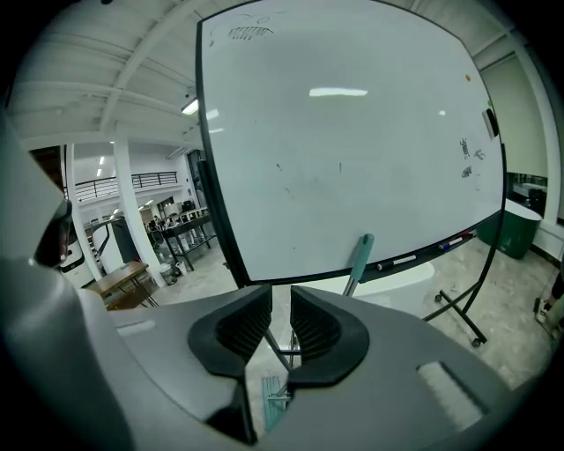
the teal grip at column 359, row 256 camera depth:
9.8 in
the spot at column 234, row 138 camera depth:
9.3 in
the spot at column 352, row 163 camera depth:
8.9 in
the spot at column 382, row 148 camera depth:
8.3 in
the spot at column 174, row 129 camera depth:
81.3 in
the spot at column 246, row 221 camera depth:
11.0 in
